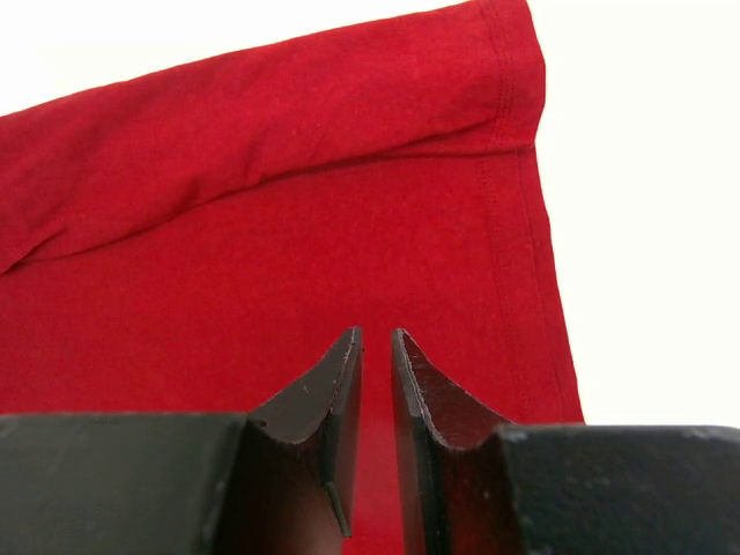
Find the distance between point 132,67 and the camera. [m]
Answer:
0.278 m
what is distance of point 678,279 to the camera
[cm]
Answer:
26.8 cm
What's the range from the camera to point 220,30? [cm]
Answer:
27.5 cm
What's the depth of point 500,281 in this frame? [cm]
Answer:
26.7 cm
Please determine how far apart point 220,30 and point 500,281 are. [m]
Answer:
0.228 m
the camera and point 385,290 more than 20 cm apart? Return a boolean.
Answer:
true
